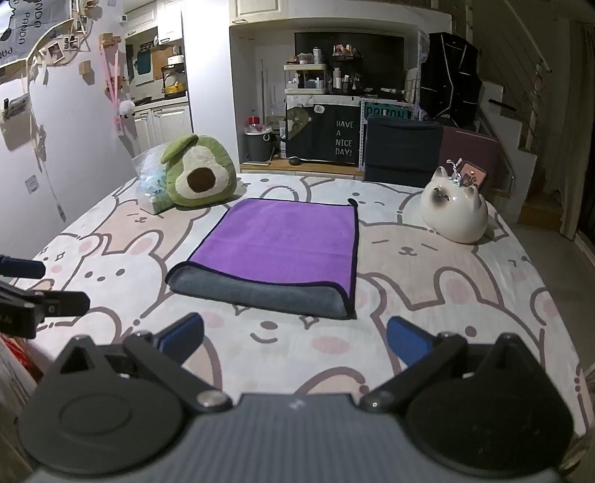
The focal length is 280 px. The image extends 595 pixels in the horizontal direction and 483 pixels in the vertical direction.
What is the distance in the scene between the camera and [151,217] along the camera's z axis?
2.114 ft

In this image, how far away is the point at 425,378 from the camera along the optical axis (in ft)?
0.198

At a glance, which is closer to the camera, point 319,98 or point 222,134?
point 319,98

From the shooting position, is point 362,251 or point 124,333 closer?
point 124,333

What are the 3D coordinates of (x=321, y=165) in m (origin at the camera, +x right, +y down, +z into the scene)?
(0.207, -0.651, 2.347)

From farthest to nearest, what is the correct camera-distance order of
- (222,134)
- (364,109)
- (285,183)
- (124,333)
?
1. (222,134)
2. (364,109)
3. (285,183)
4. (124,333)

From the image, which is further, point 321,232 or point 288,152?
point 288,152

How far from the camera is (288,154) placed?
2.383m

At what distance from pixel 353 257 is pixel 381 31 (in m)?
2.311

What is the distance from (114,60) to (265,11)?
128.5cm

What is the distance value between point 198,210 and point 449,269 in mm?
574

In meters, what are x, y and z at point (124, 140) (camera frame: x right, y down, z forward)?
(-0.847, -0.507, 1.138)

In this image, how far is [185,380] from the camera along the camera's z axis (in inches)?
2.35

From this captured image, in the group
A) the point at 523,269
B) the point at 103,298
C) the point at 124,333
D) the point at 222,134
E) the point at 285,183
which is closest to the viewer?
the point at 124,333

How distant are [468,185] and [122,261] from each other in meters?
0.737

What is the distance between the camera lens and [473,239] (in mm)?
512

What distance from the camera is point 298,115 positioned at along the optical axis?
7.117 ft

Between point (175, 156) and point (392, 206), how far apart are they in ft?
1.790

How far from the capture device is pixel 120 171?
116.1 centimetres

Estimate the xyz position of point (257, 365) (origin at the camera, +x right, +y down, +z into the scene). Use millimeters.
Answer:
(-49, 153, 324)

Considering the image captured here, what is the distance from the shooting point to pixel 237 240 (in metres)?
0.540

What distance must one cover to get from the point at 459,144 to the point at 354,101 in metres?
0.860

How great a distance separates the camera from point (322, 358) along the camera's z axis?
1.087 feet
